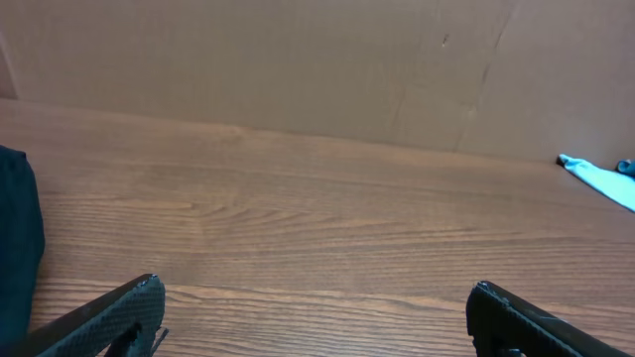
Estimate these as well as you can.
Operator: the surface at (311, 17) further than 20 centimetres from cam
(yes/no)
Robot: Yes.
Operator: how much farther is the surface at (521, 154) compared to the surface at (545, 327)
Report lengths in cm.
Robot: 62.4
Operator: Which is more close to camera, the surface at (617, 335) or the surface at (146, 46)?
Robot: surface at (617, 335)
